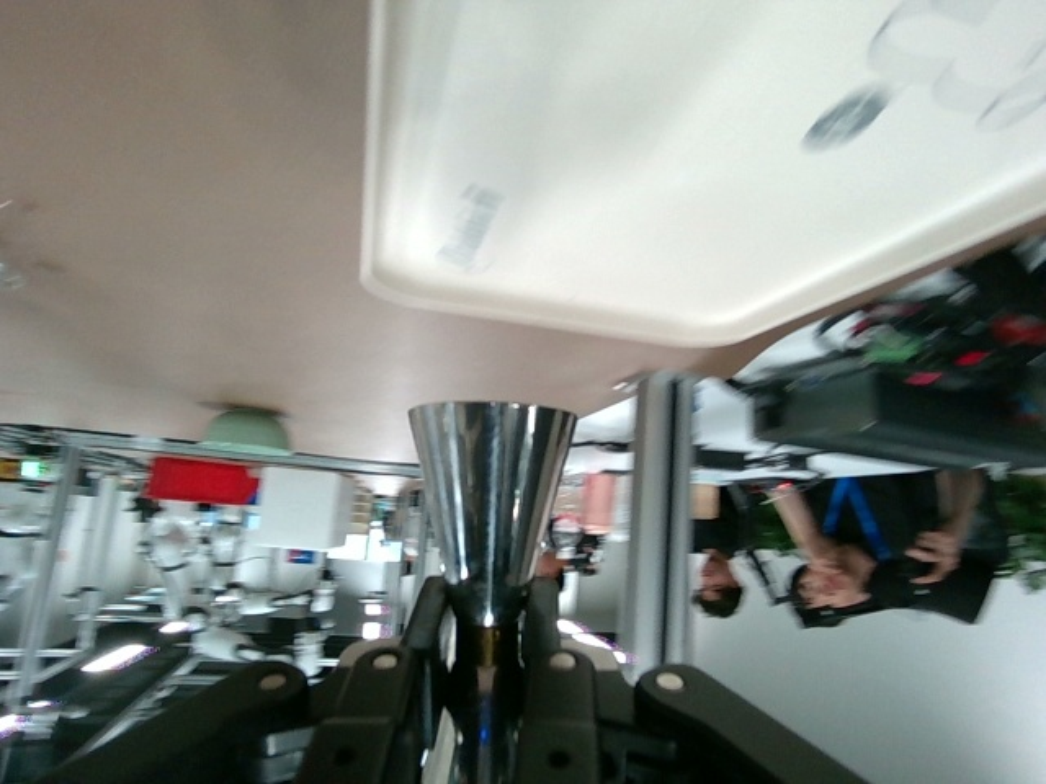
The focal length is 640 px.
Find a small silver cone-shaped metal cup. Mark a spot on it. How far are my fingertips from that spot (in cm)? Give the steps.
Where the fingertips would meet: at (488, 638), depth: about 16.4 cm
Small silver cone-shaped metal cup: at (492, 456), depth: about 13.8 cm
Ahead = object depth - fingertip depth = 13.8 - 16.4 = -2.6 cm
Right of the fingertips: about 0.3 cm
Down from the fingertips: about -5.0 cm
Straight-line distance = sqrt(ahead^2 + right^2 + down^2) = sqrt((-2.6)^2 + 0.3^2 + (-5.0)^2) = 5.6 cm
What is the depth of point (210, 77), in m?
0.20
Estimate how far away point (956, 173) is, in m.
0.21
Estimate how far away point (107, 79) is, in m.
0.20
